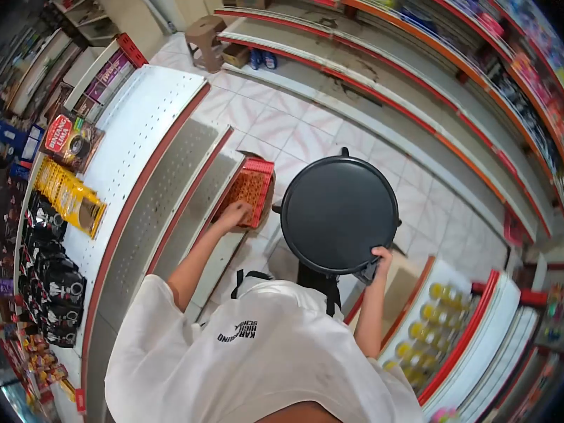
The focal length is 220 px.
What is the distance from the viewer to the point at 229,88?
1.53 metres

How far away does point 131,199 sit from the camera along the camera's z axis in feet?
1.27

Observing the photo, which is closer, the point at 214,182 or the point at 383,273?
the point at 383,273

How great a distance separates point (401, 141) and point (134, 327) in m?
1.86

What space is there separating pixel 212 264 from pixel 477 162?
188.1 cm

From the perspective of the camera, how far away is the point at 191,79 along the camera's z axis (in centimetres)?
41.2

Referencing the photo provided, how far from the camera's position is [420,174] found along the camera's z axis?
1.47 meters

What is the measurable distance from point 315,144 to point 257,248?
835 mm

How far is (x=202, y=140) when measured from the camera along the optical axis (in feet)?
2.11

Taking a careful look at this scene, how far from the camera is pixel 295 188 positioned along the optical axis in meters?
0.51

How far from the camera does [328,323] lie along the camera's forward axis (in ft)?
1.21

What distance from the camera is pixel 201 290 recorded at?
112.8 centimetres

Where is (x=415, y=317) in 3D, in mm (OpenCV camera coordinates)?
(503, 394, 625)

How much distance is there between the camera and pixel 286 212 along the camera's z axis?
0.53 metres

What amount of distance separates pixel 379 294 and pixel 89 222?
0.74 m

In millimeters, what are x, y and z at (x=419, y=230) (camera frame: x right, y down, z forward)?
(1090, 146, 1460)

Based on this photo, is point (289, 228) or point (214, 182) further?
point (214, 182)

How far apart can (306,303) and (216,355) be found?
0.34m

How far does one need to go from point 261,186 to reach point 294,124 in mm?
661

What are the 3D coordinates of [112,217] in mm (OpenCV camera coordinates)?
(-374, 14, 373)

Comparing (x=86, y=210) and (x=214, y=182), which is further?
(x=214, y=182)
